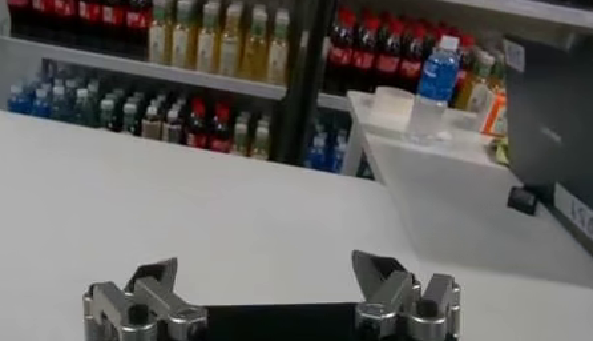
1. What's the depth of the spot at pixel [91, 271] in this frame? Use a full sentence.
Relative to the camera, the spot at pixel [91, 271] sits at a depth of 0.373 m.
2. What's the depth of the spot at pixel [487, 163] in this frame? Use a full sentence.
Relative to the camera, the spot at pixel [487, 163] sits at a depth of 0.864 m.
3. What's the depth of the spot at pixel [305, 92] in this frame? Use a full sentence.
Relative to the camera, the spot at pixel [305, 92] sits at a depth of 1.243 m.
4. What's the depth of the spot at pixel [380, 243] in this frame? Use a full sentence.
Relative to the camera, the spot at pixel [380, 243] sits at a depth of 0.520 m.
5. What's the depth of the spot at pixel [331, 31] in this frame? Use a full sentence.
Relative to the camera, the spot at pixel [331, 31] sits at a depth of 1.175 m.
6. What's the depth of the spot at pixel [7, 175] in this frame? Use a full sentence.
Relative to the camera, the spot at pixel [7, 175] sits at a depth of 0.476 m.
